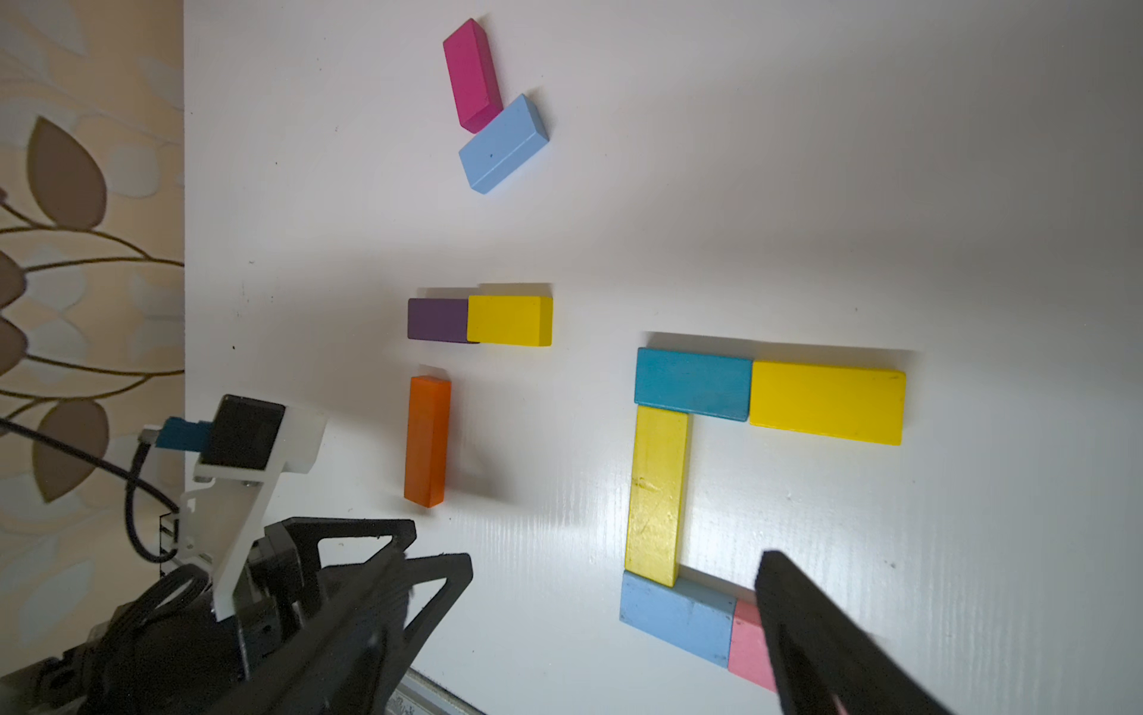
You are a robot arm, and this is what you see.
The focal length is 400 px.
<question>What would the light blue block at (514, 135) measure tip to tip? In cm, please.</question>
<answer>Approximately 6.1 centimeters.</answer>
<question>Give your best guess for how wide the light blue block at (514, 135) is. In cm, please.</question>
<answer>About 3.3 centimeters across.</answer>
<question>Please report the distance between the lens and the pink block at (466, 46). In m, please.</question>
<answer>The pink block at (466, 46) sits about 0.272 meters away.</answer>
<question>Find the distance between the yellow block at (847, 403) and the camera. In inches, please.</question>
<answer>Estimated at 7.0 inches.</answer>
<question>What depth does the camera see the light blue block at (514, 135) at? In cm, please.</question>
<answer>25.5 centimeters from the camera.</answer>
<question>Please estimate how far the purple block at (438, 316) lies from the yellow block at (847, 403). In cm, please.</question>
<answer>Around 25.0 centimeters, point to point.</answer>
